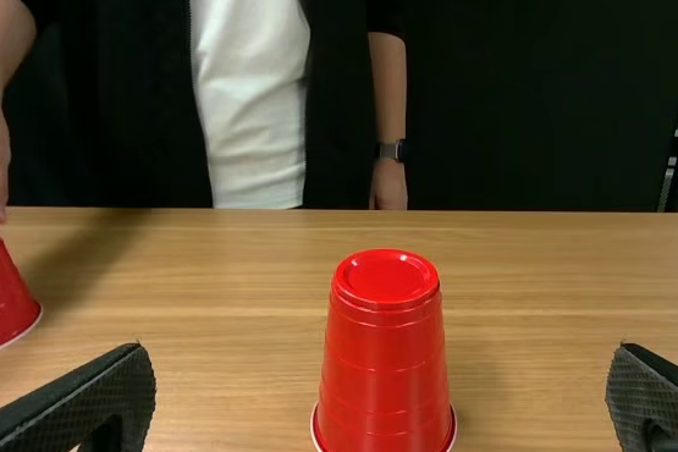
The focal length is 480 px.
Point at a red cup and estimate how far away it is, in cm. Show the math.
Location: (384, 422)
Opposite edges: (323, 365), (445, 365)
Span in the image = 445 − 323 = 122 px
True span ≈ 7.5 cm
Distance from the camera = focal length × true span ÷ span in the image = 480 × 7.5 ÷ 122 = 29.5 cm
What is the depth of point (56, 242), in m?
0.552
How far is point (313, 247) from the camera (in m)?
0.548
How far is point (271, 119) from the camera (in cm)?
64.5
